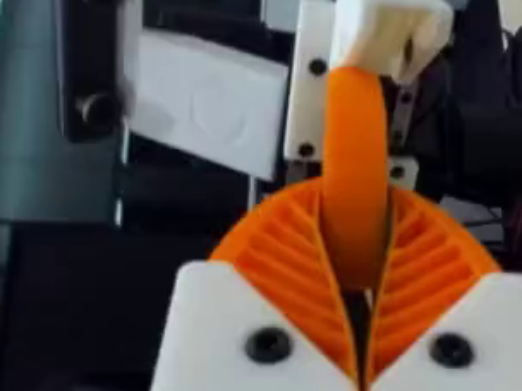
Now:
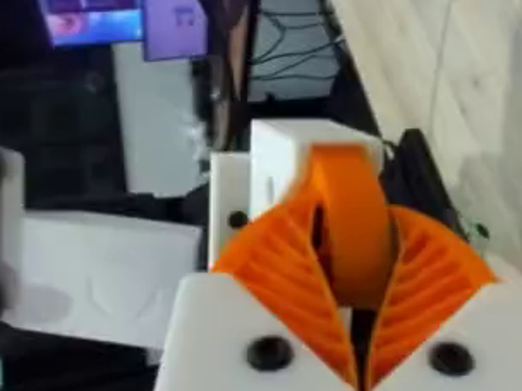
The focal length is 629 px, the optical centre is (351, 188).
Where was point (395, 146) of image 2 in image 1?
[511, 36]
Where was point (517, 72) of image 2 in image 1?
out of view
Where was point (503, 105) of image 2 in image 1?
out of view
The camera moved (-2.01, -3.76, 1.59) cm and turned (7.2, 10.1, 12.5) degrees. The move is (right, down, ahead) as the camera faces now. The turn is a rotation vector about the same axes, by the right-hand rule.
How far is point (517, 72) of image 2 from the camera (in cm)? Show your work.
Match in image 1: out of view, so can't triangulate
Depth by eye ~ 36.7 cm
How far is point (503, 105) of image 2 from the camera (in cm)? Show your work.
Match in image 1: out of view, so can't triangulate
Depth by eye ~ 38.5 cm
